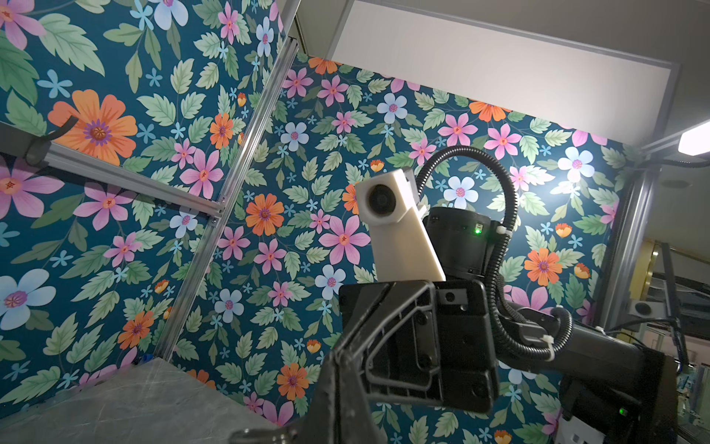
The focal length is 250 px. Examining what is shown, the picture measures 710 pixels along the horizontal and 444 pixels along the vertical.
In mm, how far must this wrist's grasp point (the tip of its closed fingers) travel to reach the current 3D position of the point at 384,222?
104

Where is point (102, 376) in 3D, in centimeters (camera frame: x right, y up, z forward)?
(-52.6, -31.3, 54.6)

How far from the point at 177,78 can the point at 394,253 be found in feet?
1.820

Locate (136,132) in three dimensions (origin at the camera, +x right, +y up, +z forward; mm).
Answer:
(-372, 159, 453)

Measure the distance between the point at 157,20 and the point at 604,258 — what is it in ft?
3.532

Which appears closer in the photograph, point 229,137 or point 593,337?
point 593,337

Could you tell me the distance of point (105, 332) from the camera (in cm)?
52.5

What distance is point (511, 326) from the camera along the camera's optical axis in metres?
0.223

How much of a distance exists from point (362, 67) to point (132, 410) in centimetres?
99.1

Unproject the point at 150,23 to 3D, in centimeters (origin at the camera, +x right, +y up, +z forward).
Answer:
(-31.6, 31.4, 41.3)

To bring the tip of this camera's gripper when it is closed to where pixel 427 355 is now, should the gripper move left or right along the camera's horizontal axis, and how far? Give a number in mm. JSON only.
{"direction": "right", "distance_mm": 52}

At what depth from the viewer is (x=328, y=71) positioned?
2.559ft

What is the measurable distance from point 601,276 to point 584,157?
291mm

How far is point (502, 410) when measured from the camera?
2.003 feet

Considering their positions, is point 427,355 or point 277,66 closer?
point 427,355

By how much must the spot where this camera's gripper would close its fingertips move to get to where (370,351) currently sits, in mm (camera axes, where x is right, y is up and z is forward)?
(15, -4, 20)

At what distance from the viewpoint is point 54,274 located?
1.340 ft

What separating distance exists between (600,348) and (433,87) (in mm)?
702

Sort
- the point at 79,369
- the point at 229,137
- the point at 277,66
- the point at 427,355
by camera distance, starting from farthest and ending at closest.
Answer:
1. the point at 277,66
2. the point at 229,137
3. the point at 79,369
4. the point at 427,355

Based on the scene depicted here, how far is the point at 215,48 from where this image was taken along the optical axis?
0.547m

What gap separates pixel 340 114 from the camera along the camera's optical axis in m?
0.754

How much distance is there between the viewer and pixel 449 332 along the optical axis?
0.518 ft

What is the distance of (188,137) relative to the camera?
1.840 ft

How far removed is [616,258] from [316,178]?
785 millimetres

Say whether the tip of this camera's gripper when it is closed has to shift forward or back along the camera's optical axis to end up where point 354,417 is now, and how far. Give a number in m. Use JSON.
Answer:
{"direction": "back", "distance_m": 0.030}

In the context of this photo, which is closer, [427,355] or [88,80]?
[427,355]

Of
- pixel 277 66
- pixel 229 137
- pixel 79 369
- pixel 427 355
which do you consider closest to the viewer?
pixel 427 355
